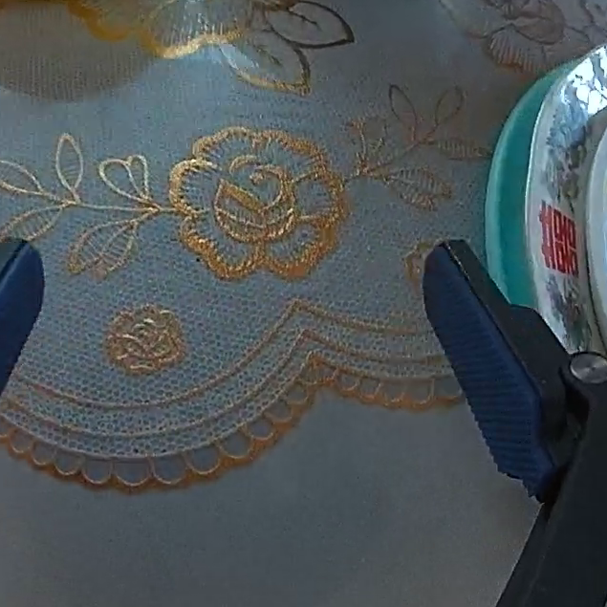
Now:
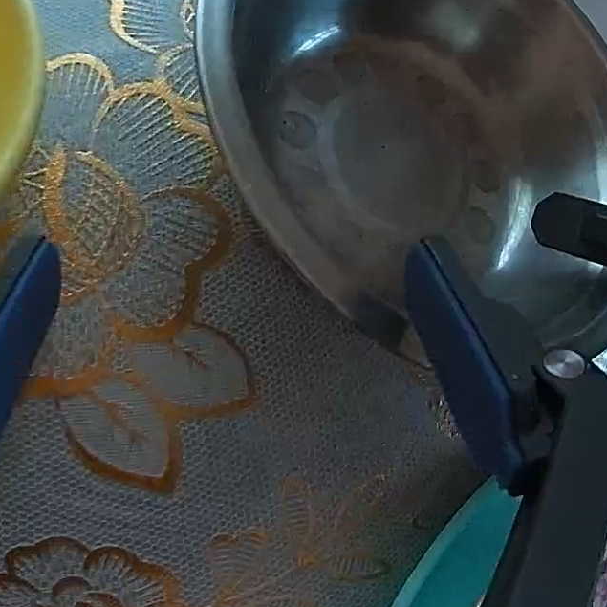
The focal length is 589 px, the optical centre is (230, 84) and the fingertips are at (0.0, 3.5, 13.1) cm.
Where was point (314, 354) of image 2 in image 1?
[387, 15]
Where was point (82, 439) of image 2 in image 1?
[237, 65]
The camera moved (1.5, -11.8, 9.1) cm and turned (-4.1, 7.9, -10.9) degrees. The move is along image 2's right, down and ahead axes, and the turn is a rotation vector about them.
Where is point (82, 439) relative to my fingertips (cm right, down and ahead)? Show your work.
Same point in image 1: (237, 65)
Lens distortion: too large to triangulate
Depth ≈ 13.0 cm
Right of the camera ≈ -3.9 cm
Down from the camera ≈ 9.3 cm
Offset = (right, down, depth) − fingertips = (-3.9, 9.3, 13.0) − (0.0, 3.5, 13.1) = (-3.9, 5.8, -0.1) cm
Between the fingers? no
